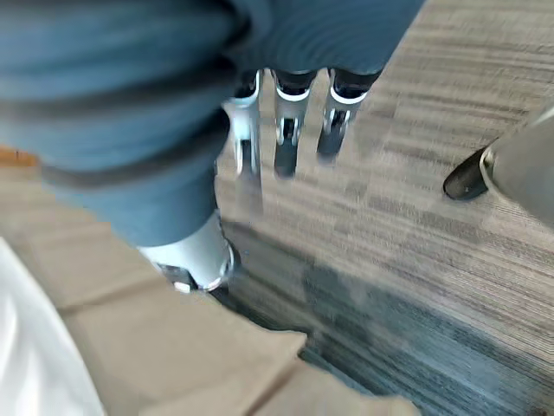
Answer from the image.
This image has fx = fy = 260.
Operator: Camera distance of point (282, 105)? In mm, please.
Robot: 134mm
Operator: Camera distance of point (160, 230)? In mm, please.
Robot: 83mm
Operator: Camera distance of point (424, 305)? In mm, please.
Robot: 522mm
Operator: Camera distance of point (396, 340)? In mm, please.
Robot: 539mm
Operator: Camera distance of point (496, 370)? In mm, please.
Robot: 464mm
